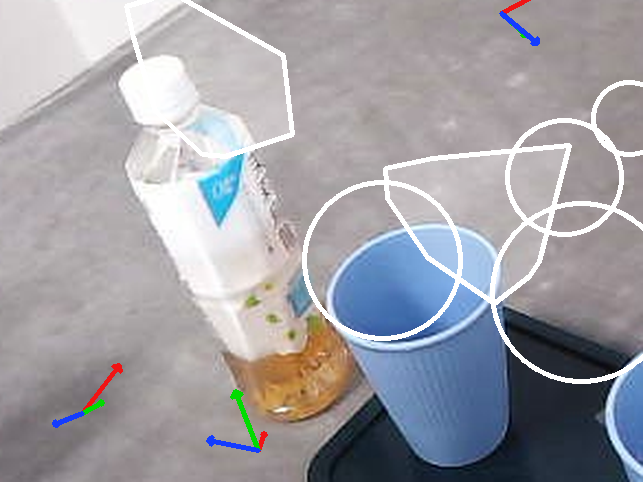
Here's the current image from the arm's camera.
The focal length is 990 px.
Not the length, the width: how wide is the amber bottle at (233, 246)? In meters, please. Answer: That'd be about 0.059 metres.
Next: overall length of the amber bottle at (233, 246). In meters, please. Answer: around 0.210 metres
